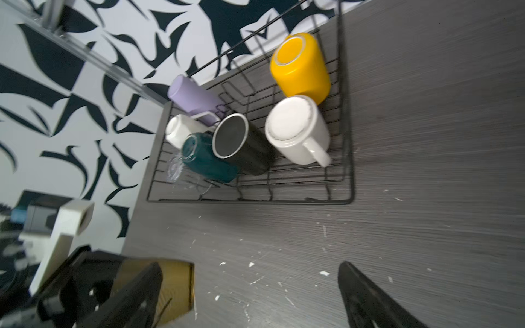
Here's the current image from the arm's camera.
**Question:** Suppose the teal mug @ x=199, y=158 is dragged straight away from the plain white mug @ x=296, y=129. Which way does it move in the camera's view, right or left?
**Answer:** Left.

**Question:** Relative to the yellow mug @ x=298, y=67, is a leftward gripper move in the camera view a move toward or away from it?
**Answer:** Away from.

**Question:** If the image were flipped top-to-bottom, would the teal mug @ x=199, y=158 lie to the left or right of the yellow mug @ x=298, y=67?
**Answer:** Left.

